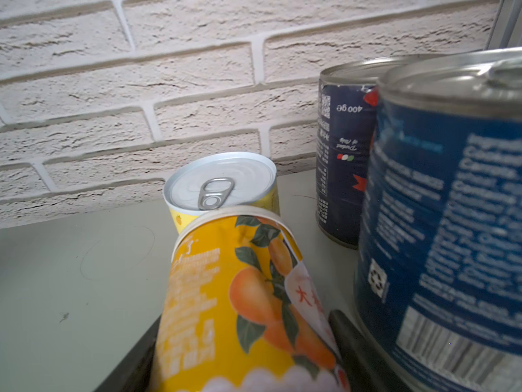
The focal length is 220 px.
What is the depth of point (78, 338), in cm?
13.7
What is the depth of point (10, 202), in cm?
33.4
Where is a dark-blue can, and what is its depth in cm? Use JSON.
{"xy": [469, 276], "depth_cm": 6.3}
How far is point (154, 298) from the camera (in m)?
0.153
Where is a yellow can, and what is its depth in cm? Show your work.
Position in the image: (222, 180)
Edges: (165, 200), (275, 178)
Size in the image = √((275 − 165)² + (200 − 178)²) = 112 px
Actual size ≈ 6.9 cm
Depth = focal length × actual size / size in the image = 220 × 6.9 / 112 = 13.6 cm
